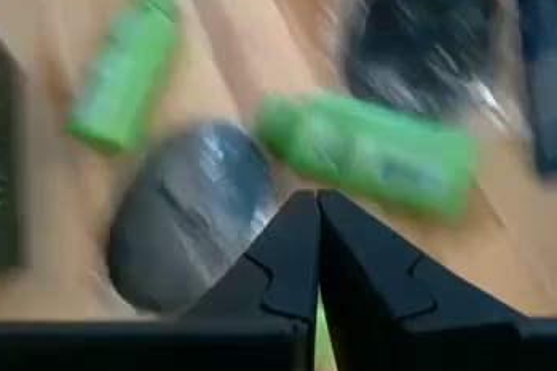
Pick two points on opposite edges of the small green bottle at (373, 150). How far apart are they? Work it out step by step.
True span: about 10.0 cm
Edges: (256, 117), (472, 179)
Span in the image = sqrt((472 - 256)^2 + (179 - 117)^2) = 225 px
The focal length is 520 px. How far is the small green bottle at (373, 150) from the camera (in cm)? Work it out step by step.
Distance = focal length * true span / span in the image = 520 * 10.0 / 225 = 23.1 cm
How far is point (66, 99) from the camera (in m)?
0.306
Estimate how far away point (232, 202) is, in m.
0.249
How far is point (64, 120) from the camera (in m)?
0.300
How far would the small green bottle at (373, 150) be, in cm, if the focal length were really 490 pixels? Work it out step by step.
Distance = focal length * true span / span in the image = 490 * 10.0 / 225 = 21.8 cm
